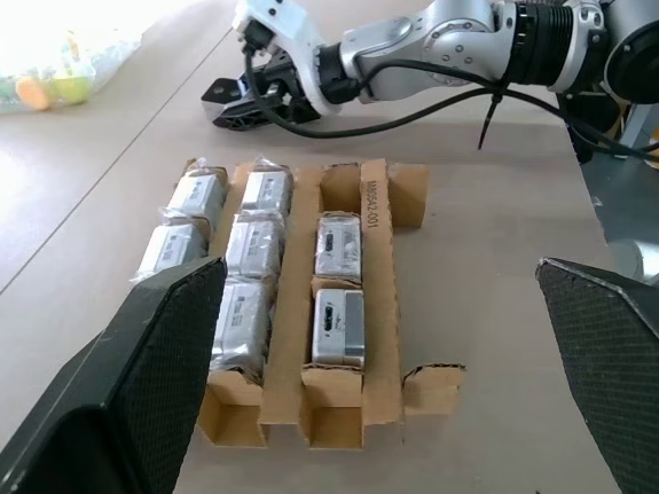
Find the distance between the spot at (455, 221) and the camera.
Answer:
~304 mm.
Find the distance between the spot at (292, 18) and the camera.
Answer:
~331 mm.
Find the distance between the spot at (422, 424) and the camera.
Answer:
~215 mm.
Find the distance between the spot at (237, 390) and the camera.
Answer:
~202 mm.
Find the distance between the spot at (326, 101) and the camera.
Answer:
~360 mm.
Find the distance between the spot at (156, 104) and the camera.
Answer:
~445 mm.
